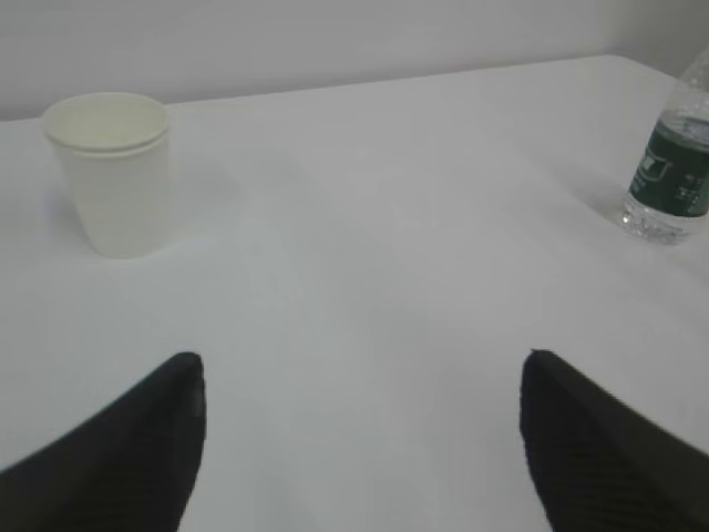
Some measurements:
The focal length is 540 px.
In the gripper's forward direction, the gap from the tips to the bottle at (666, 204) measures 30.8 centimeters.
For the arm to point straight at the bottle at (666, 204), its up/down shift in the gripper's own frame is 4.8 centimeters down.
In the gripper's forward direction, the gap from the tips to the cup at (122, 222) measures 22.4 centimeters.
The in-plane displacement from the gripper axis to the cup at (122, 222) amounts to 14.9 centimeters left and 3.5 centimeters down.
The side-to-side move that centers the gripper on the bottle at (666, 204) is 23.6 centimeters right.
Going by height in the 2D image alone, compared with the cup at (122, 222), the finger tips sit lower.
